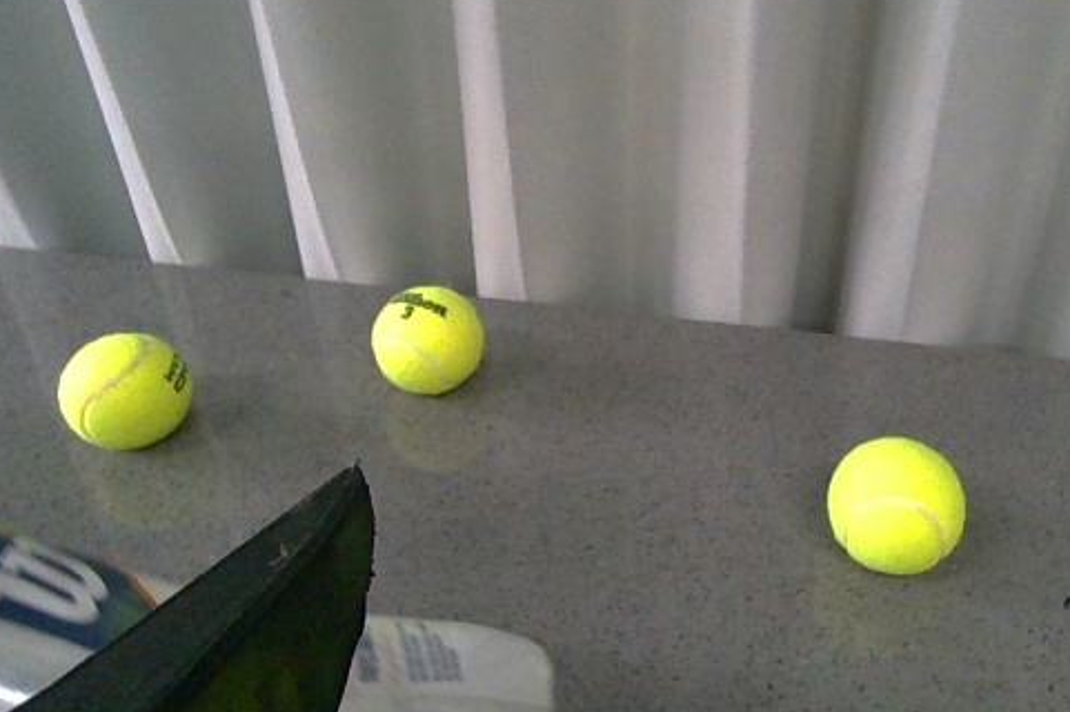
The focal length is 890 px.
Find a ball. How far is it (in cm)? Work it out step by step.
Position in the image: (123, 390)
Opposite edges: (125, 332), (125, 448)
Apparent size = 448 − 332 = 116 px
Physical size ≈ 6.7 cm
Depth = focal length × physical size / apparent size = 890 × 6.7 / 116 = 51.4 cm
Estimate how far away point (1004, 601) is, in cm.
44.1
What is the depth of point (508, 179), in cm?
61.4
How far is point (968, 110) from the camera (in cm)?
55.0
